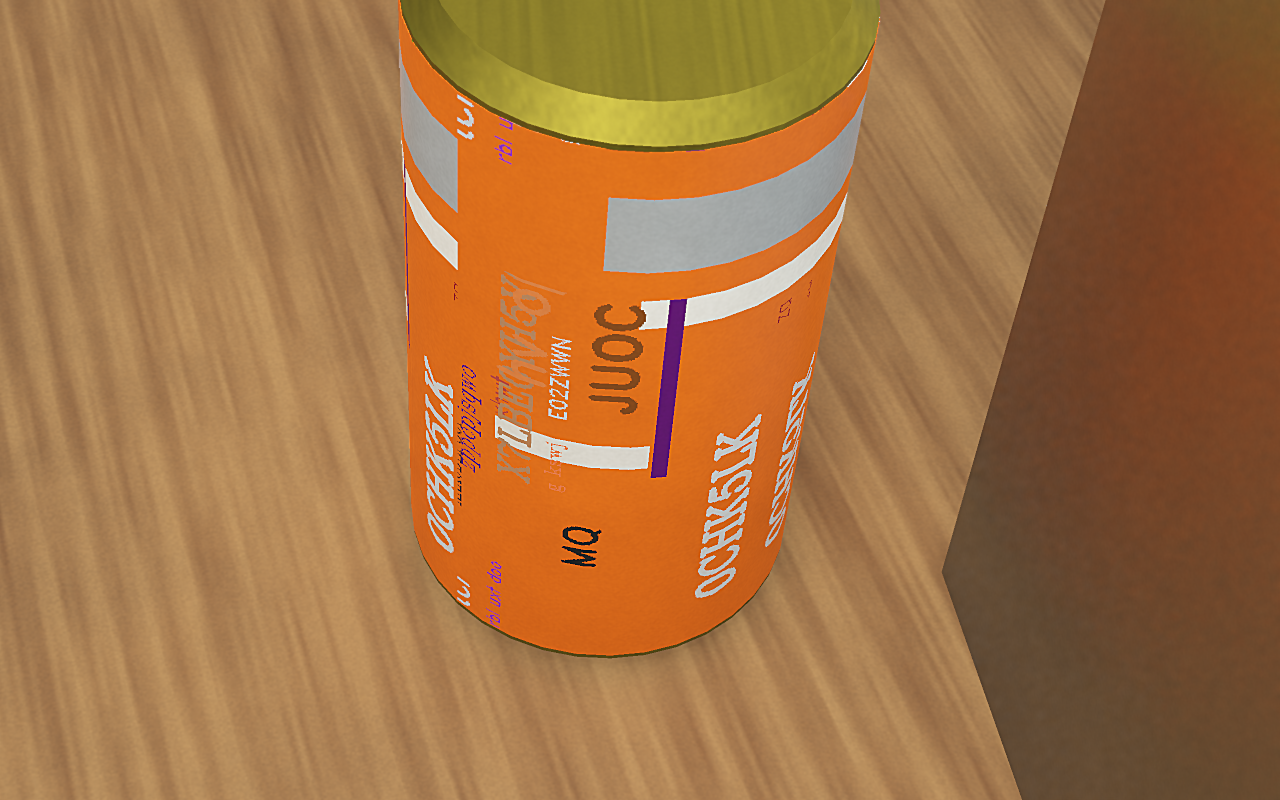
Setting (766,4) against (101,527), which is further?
(101,527)

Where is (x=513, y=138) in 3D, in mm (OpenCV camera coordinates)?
(-16, -34, 272)

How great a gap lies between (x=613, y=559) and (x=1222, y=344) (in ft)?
0.366

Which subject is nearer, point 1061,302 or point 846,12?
point 846,12

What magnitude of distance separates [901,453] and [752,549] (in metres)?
0.055

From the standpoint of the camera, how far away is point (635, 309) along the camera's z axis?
289mm

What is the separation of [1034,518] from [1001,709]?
41 mm

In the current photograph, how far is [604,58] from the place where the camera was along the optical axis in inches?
10.70

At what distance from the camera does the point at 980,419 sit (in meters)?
0.399

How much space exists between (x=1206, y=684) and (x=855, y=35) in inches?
3.79

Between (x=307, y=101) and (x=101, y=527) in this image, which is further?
(x=307, y=101)

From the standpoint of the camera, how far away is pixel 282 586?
36.3 cm

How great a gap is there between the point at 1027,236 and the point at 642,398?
0.155m

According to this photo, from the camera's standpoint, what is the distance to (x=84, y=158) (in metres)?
0.430

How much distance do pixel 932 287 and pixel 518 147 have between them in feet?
0.547

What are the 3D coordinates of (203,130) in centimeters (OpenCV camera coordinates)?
(-9.1, -5.6, 43.8)

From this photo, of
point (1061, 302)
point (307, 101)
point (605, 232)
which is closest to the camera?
point (605, 232)

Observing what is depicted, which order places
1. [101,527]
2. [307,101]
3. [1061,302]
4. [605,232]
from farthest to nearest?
[307,101] → [101,527] → [1061,302] → [605,232]

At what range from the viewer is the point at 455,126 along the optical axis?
0.278 m

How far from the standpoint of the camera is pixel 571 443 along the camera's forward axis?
312 mm

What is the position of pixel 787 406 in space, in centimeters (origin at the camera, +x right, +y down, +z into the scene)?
(2.3, 0.1, 32.5)

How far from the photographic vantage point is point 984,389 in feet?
1.325

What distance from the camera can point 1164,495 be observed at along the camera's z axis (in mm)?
276
